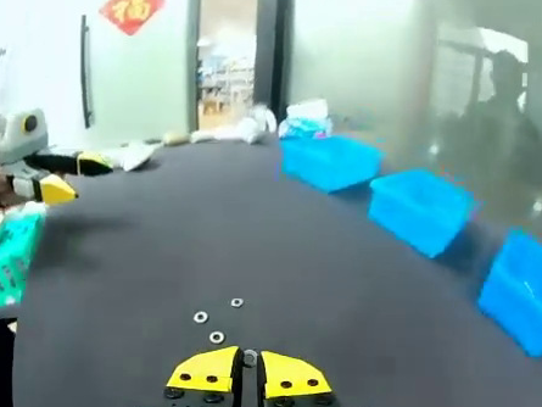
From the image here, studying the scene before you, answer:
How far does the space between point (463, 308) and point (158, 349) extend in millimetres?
274

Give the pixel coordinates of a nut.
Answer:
[249, 356]

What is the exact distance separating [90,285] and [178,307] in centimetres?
9.2

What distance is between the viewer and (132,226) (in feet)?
0.91

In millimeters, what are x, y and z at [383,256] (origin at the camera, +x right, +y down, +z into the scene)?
(123, 55, 260)

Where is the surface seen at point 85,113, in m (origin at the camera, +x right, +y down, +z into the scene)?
(-1.152, -0.609, 1.260)

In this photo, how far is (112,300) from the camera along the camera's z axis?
174mm

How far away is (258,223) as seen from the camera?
0.30 metres

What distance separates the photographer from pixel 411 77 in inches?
18.58

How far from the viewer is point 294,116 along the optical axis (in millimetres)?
692

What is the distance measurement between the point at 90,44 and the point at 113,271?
171.4cm

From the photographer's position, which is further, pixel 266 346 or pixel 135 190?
pixel 135 190

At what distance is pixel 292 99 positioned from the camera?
0.84m

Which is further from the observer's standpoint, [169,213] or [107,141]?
[107,141]

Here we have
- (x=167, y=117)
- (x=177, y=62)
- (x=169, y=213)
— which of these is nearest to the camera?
(x=169, y=213)

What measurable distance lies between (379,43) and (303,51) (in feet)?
0.94

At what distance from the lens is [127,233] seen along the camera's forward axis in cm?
26.3

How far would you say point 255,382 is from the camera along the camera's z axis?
0.423 ft
